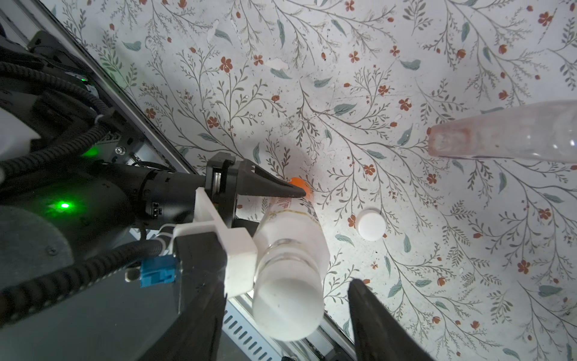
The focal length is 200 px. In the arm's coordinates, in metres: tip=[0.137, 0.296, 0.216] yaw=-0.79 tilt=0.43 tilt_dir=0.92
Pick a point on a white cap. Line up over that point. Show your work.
White cap: at (286, 308)
Where the gripper would land: (288, 281)
Error right in the picture ≈ -0.001 m
Error up in the picture ≈ -0.013 m
Picture right, in the arm's axes = (cos(yaw), sin(yaw)) = (cos(-0.79), sin(-0.79)) = (0.704, -0.710)
Picture up, in the arm's axes = (-sin(yaw), cos(yaw)) = (0.710, 0.704)
Move = error right × picture right + error up × picture up = -0.001 × (0.704, -0.710) + (-0.013) × (0.710, 0.704) = (-0.010, -0.008) m
Target = tip + move = (0.137, 0.296) + (-0.010, -0.008) = (0.127, 0.288) m
Distance to move = √((-0.010)² + (-0.008)²) = 0.013 m
Lined up before moving (within 0.02 m)? 0.013 < 0.02, so yes
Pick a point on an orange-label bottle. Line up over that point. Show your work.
Orange-label bottle: at (290, 225)
Where the gripper would land: (288, 281)
Error right in the picture ≈ 0.000 m
Error up in the picture ≈ 0.017 m
Picture right, in the arm's axes = (cos(yaw), sin(yaw)) = (cos(-0.79), sin(-0.79)) = (0.704, -0.710)
Picture up, in the arm's axes = (-sin(yaw), cos(yaw)) = (0.710, 0.704)
Move = error right × picture right + error up × picture up = 0.000 × (0.704, -0.710) + 0.017 × (0.710, 0.704) = (0.012, 0.012) m
Target = tip + move = (0.137, 0.296) + (0.012, 0.012) = (0.149, 0.308) m
Distance to move = √(0.012² + 0.012²) = 0.017 m
Lined up before moving (within 0.02 m)? 0.017 < 0.02, so yes
